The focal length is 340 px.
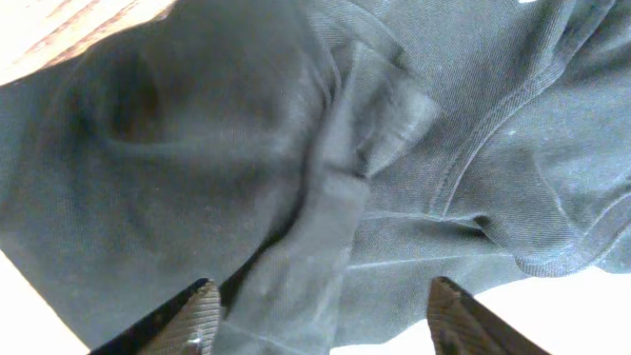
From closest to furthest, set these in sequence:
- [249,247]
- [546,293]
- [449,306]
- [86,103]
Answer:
[449,306]
[86,103]
[249,247]
[546,293]

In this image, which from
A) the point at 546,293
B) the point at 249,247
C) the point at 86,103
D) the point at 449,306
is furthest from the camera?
the point at 546,293

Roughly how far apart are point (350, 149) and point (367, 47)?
0.046 meters

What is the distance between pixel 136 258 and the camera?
0.172 m

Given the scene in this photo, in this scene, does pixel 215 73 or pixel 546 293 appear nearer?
pixel 215 73

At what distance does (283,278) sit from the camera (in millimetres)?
175

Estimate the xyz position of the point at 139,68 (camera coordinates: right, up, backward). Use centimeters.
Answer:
(-7.2, 4.4, -14.0)

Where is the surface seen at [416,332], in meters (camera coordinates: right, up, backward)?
(0.071, -0.109, -0.238)

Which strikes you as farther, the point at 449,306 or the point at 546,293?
the point at 546,293

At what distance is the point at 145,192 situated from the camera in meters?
0.158

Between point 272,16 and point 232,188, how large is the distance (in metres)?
0.076

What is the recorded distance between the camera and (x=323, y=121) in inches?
6.21

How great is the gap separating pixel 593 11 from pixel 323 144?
129 mm

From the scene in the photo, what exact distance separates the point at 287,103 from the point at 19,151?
0.379 ft

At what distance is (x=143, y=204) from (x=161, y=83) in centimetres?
5.6

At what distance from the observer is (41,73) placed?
13.7 cm

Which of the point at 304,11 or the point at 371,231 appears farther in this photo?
the point at 371,231

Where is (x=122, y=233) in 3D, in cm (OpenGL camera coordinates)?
(-9.3, -2.7, -16.6)

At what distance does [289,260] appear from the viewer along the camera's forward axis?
172 millimetres

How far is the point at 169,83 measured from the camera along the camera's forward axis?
143 mm

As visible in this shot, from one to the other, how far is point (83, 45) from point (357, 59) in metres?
0.112

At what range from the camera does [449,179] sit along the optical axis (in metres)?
0.157

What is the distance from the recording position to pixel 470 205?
152 millimetres
